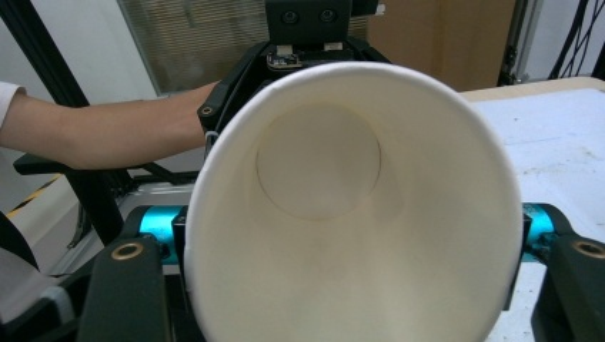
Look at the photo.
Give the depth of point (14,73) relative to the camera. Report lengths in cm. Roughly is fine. 177cm
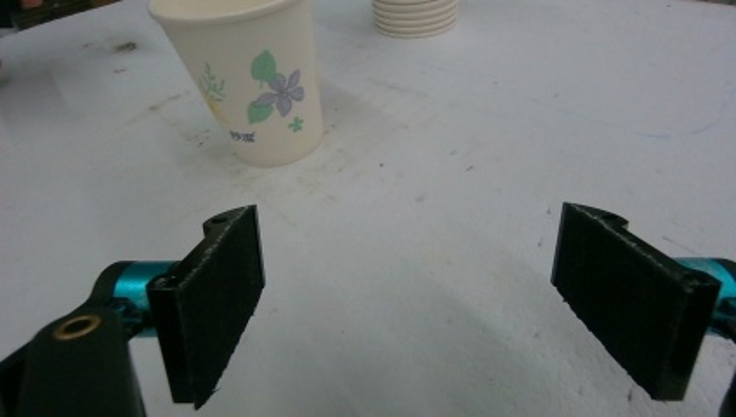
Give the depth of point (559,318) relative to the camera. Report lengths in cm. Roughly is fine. 13cm
